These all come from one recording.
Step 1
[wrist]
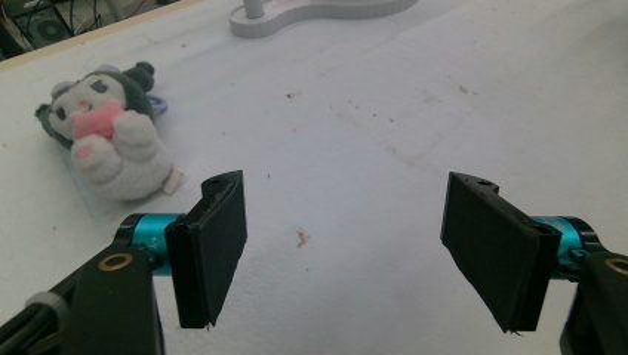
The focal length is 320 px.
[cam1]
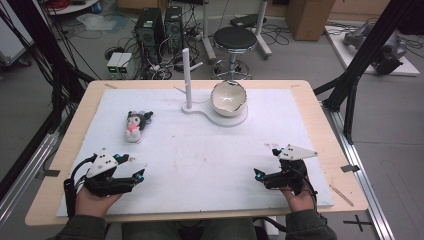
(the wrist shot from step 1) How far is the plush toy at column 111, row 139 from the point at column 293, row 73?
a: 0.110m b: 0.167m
b: 0.167m
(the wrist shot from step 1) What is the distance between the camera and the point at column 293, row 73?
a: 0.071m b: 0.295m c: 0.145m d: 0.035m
b: 0.295m
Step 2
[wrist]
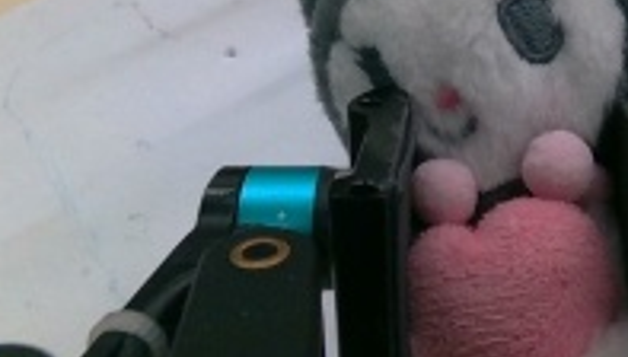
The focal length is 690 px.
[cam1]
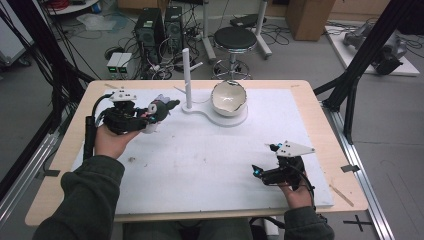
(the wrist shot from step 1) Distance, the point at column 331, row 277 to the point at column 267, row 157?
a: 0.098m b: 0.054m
a: 0.098m
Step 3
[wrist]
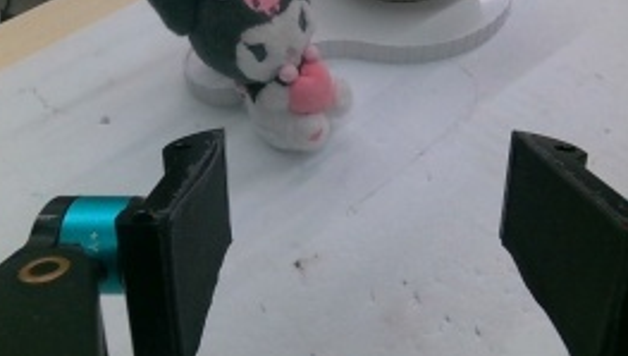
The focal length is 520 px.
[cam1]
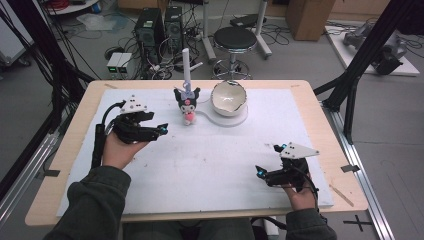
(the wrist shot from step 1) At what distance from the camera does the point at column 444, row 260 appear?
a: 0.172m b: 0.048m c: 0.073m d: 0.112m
a: 0.172m
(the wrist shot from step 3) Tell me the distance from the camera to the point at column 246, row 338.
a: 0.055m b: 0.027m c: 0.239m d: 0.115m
c: 0.239m
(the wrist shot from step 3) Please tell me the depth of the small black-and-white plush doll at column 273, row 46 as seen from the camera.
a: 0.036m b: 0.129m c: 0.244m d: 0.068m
c: 0.244m
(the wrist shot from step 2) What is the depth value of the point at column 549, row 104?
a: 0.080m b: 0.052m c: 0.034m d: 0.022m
a: 0.080m
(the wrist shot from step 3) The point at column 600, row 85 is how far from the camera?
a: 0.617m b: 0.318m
b: 0.318m
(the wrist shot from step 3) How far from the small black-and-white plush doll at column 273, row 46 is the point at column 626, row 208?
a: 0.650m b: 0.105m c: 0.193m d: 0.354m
c: 0.193m
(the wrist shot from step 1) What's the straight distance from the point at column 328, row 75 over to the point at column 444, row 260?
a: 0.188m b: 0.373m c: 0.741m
a: 0.188m
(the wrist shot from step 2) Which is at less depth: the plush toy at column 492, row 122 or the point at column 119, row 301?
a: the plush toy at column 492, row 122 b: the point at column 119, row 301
a: the plush toy at column 492, row 122
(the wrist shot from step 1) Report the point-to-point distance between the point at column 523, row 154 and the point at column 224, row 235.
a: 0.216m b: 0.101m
a: 0.216m
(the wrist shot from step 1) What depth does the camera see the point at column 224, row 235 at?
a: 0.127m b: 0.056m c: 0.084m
c: 0.084m
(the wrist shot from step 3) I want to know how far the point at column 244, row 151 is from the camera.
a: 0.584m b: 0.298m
b: 0.298m
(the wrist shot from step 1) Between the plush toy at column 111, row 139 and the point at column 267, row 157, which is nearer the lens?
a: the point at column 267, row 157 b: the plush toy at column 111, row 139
b: the plush toy at column 111, row 139
